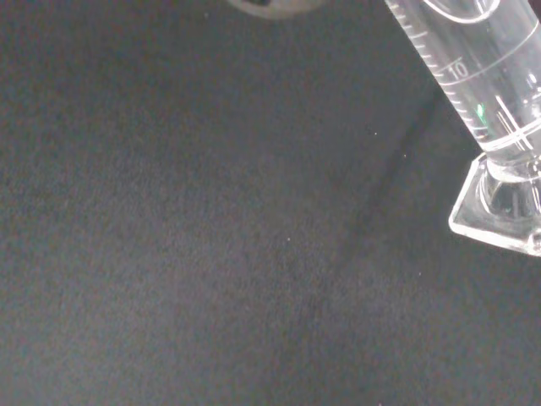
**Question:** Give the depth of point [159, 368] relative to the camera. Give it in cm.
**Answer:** The camera is 27.9 cm from point [159, 368].

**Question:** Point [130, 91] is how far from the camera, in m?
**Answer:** It's roughly 0.255 m from the lens.

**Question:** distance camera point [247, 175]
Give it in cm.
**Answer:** Maybe 26.3 cm.

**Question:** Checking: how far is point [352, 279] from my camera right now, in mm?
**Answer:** Estimated at 273 mm.

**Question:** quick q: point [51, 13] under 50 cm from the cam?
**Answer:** yes

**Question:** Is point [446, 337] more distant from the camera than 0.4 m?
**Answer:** no

